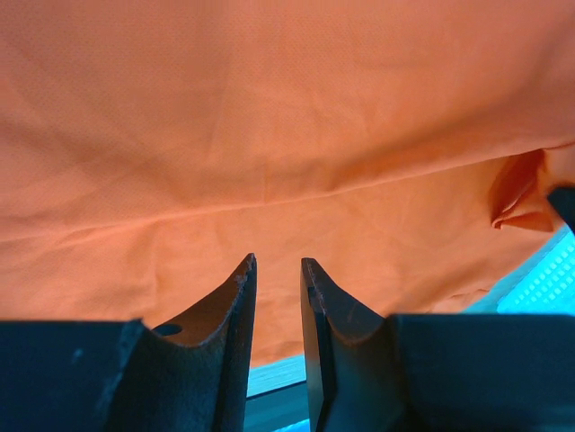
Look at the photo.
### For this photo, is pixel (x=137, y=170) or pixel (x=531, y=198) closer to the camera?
pixel (x=137, y=170)

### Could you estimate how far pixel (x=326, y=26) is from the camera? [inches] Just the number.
6.5

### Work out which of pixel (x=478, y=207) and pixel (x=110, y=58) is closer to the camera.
pixel (x=110, y=58)

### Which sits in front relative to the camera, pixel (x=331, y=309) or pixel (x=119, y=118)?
pixel (x=331, y=309)

